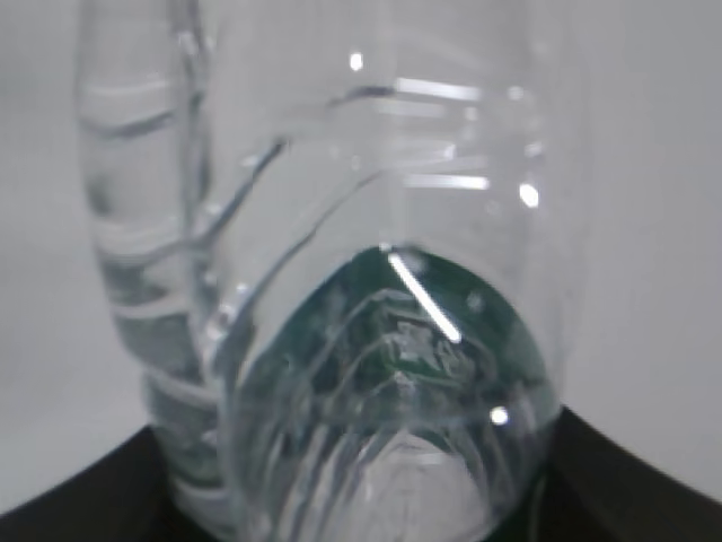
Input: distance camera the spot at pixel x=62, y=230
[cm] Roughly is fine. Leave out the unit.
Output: 25
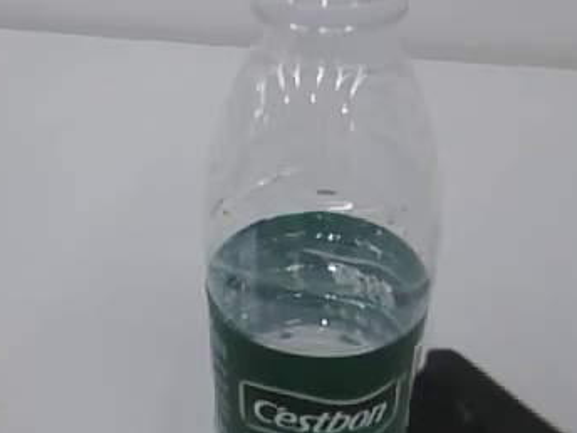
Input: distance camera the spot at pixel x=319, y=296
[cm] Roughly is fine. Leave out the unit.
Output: 20
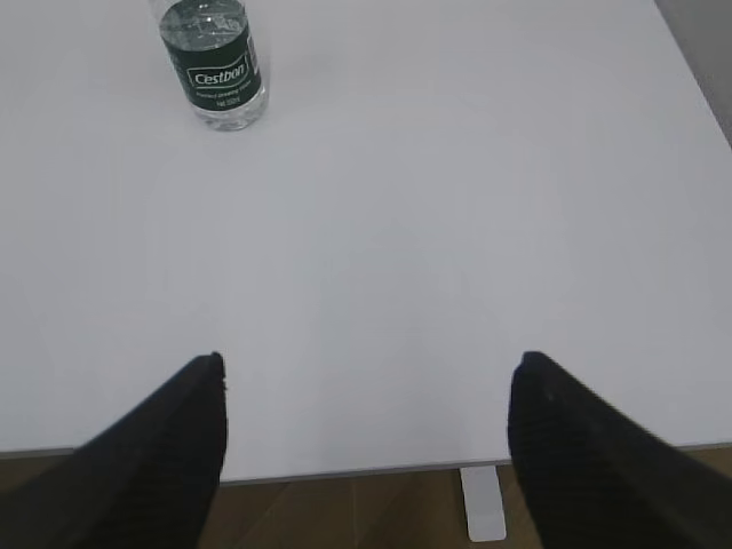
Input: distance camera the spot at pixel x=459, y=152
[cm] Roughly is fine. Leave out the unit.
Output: 42
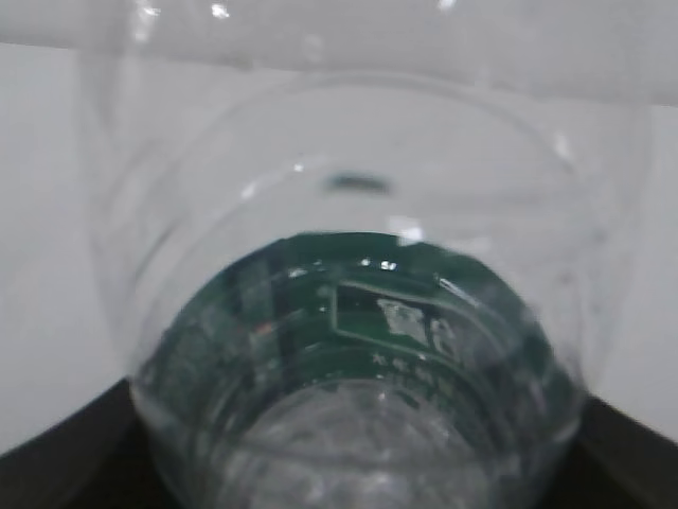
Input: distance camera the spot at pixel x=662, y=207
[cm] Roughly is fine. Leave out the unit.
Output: 24
